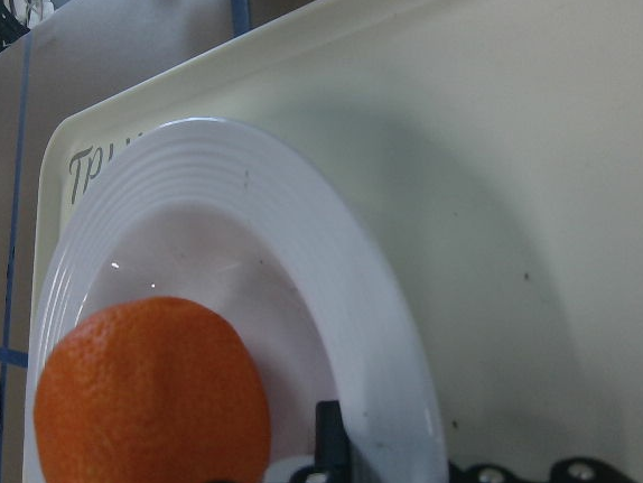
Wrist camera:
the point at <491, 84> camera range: 15.3 cm
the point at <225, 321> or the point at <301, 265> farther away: the point at <225, 321>
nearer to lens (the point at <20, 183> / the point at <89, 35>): the point at <89, 35>
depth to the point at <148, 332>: 16.6 cm
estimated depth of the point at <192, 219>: 18.7 cm
